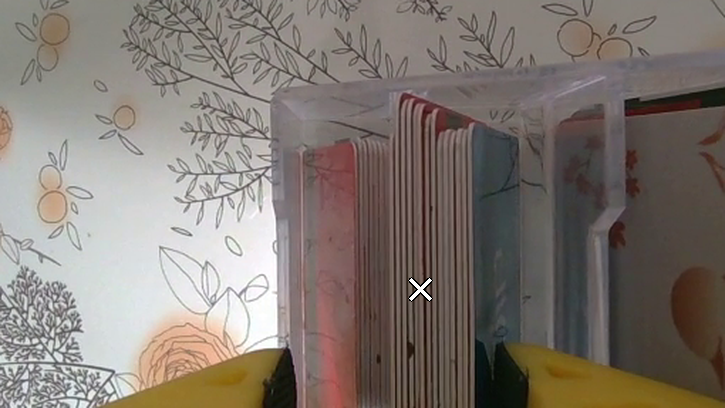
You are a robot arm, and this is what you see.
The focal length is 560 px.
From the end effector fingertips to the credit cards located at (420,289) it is 20mm.
